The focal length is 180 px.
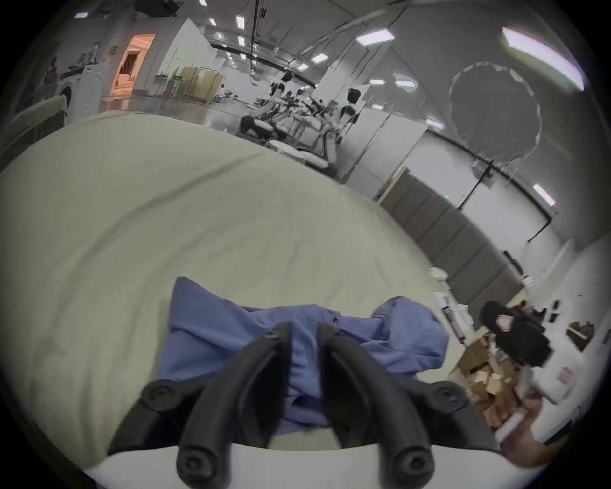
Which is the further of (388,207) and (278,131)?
(278,131)

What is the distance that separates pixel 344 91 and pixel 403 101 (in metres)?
5.04

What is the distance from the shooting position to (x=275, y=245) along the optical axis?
316mm

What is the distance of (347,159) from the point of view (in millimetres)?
3545

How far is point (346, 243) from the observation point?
0.48 metres

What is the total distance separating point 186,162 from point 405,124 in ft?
11.08

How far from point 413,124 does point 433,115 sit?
708.1 cm

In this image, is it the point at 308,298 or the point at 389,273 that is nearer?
the point at 308,298

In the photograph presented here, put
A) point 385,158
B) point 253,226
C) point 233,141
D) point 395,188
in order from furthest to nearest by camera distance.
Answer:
point 385,158, point 395,188, point 233,141, point 253,226

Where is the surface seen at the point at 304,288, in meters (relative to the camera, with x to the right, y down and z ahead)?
(-0.002, 0.068, 0.277)

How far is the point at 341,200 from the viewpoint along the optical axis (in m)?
0.82

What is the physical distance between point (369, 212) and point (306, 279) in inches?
31.20

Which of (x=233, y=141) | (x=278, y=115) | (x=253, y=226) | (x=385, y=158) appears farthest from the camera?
(x=278, y=115)

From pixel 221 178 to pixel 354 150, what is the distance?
3.70 m

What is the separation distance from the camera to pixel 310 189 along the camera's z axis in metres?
0.68

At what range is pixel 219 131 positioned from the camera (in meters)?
0.74

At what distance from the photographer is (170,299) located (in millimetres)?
152

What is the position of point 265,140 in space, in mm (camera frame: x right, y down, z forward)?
(-801, -2055, 3133)

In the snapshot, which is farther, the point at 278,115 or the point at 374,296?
the point at 278,115

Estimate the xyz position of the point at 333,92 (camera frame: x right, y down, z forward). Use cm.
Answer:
(83.8, -470.6, 425.3)

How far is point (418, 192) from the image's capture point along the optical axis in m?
1.06

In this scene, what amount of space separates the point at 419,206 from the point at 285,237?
107.4 cm

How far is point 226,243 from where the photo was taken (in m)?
0.26
